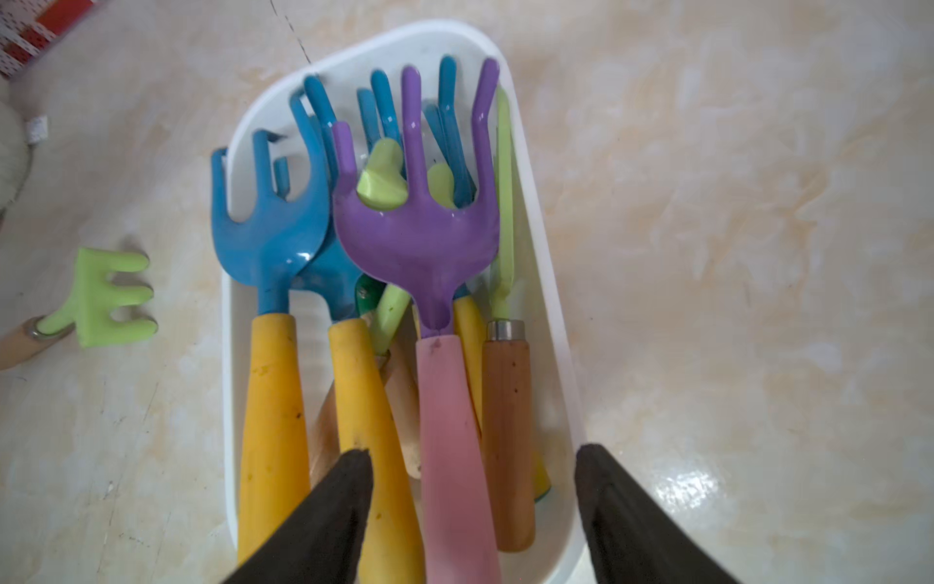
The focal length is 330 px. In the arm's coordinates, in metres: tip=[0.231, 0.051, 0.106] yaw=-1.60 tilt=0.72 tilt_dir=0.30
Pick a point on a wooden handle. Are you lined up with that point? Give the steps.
Wooden handle: at (507, 372)
Going straight down, the gripper lands at: (502, 438)
Gap right in the picture ≈ 0.003 m
Gap up in the picture ≈ 0.026 m
Picture right, in the arm's axes = (cos(yaw), sin(yaw)) = (cos(-1.60), sin(-1.60)) = (-0.029, -1.000)
Picture up, in the arm's axes = (-sin(yaw), cos(yaw)) = (1.000, -0.029)
Move = gap right × picture right + gap up × picture up = 0.003 × (-0.029, -1.000) + 0.026 × (1.000, -0.029) = (0.026, -0.004) m
New position = tip + move = (0.231, 0.051) + (0.026, -0.004) = (0.257, 0.047) m
Length of the move = √(0.026² + (-0.004)²) = 0.026 m
Lined up (within 0.02 m)? 0.026 ≥ 0.02, so no
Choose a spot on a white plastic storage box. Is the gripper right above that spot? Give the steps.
White plastic storage box: at (416, 45)
Going straight down, the gripper lands at: (502, 438)
Gap right in the picture ≈ -0.040 m
Gap up in the picture ≈ 0.181 m
Picture right, in the arm's axes = (cos(yaw), sin(yaw)) = (cos(-1.60), sin(-1.60)) = (-0.029, -1.000)
Picture up, in the arm's axes = (-sin(yaw), cos(yaw)) = (1.000, -0.029)
Move = gap right × picture right + gap up × picture up = -0.040 × (-0.029, -1.000) + 0.181 × (1.000, -0.029) = (0.182, 0.035) m
New position = tip + move = (0.231, 0.051) + (0.182, 0.035) = (0.413, 0.086) m
Length of the move = √(0.182² + 0.035²) = 0.185 m
Lined up (within 0.02 m)? 0.185 ≥ 0.02, so no
